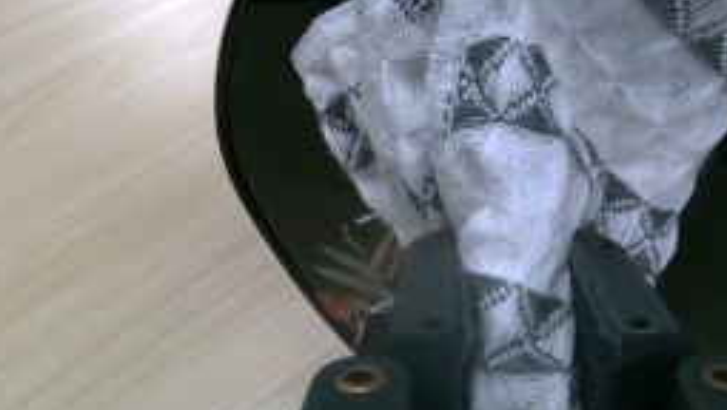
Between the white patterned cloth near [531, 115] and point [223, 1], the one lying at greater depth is point [223, 1].
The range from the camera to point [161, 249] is 0.269 m.
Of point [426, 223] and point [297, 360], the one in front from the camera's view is point [426, 223].
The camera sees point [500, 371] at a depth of 0.081 m.
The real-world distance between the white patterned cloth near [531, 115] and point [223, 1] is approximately 0.297 m.
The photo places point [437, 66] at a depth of 0.086 m.
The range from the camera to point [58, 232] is 0.274 m.
